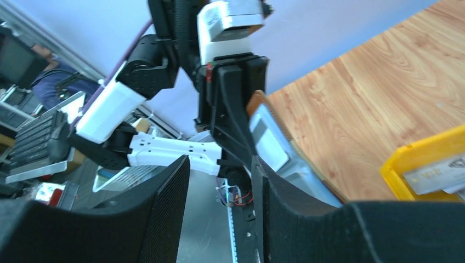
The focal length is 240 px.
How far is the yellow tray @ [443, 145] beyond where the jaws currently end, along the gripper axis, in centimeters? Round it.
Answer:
Estimated 14 centimeters.
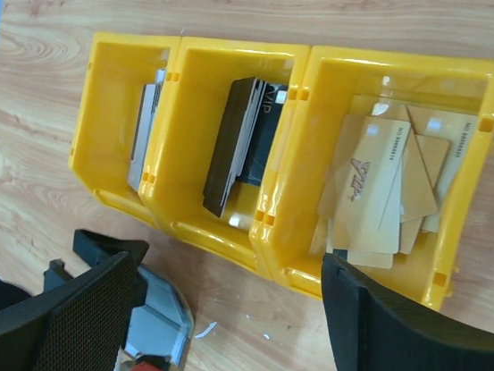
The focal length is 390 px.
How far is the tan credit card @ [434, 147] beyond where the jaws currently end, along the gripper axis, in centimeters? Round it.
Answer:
Estimated 13 centimeters.
